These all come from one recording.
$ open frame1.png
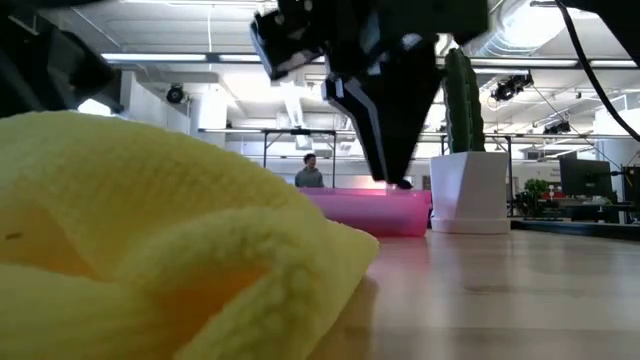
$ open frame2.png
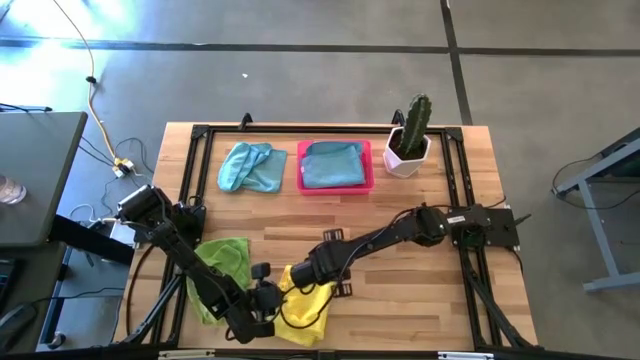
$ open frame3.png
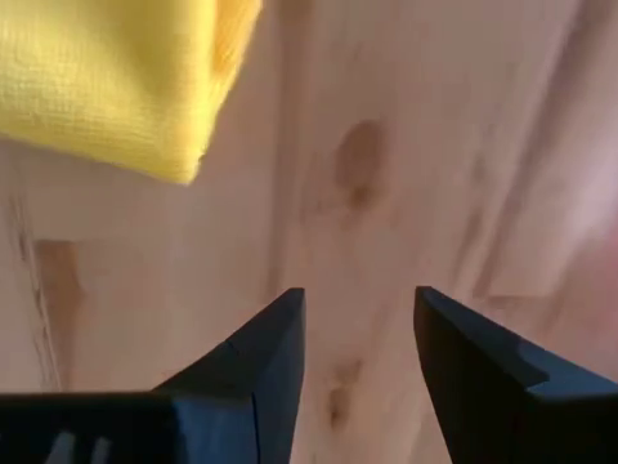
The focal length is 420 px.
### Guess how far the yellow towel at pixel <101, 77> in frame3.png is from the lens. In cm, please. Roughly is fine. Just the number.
12

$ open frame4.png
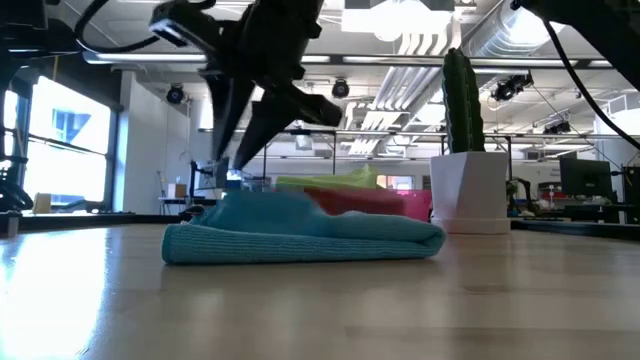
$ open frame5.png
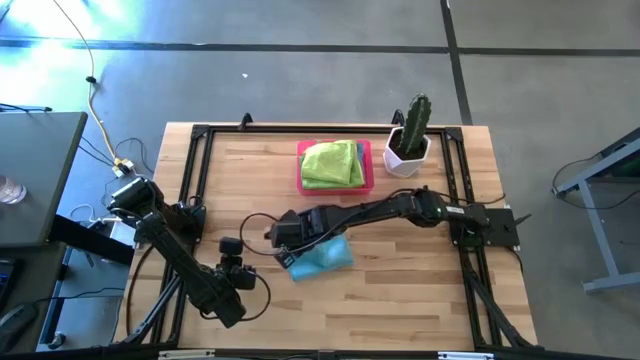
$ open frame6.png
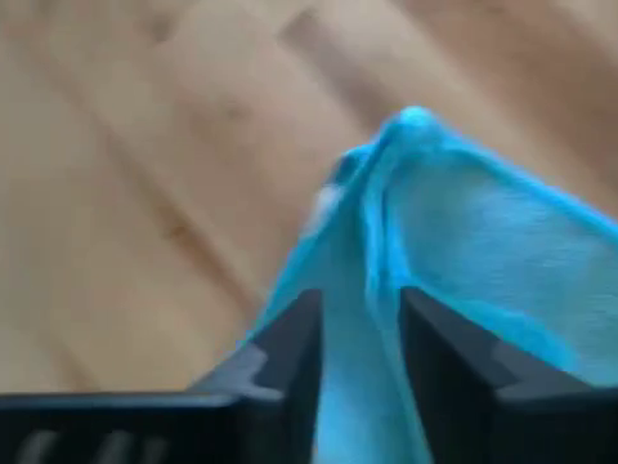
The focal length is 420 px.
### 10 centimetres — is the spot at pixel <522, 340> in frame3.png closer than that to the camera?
Yes.

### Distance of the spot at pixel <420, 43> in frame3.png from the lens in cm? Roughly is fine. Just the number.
14

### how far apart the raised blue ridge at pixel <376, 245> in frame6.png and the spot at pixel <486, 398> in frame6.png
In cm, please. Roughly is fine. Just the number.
10

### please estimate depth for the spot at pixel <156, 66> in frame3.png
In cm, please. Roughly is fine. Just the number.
12

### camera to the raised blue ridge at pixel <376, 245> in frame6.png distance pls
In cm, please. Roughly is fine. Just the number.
16

